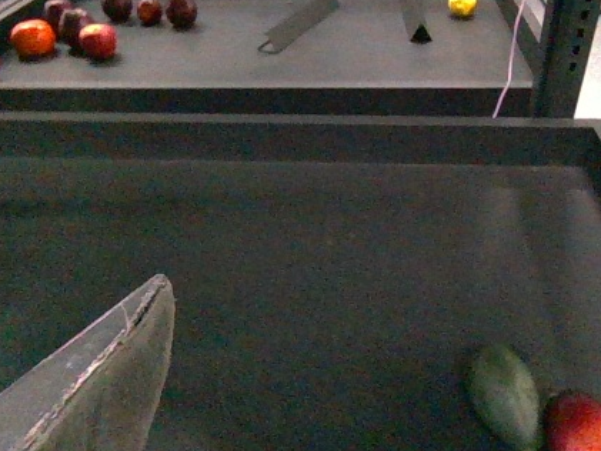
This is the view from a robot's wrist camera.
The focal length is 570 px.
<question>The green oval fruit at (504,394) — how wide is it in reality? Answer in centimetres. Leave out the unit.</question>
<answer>8</answer>
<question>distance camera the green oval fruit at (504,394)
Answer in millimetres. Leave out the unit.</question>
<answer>482</answer>
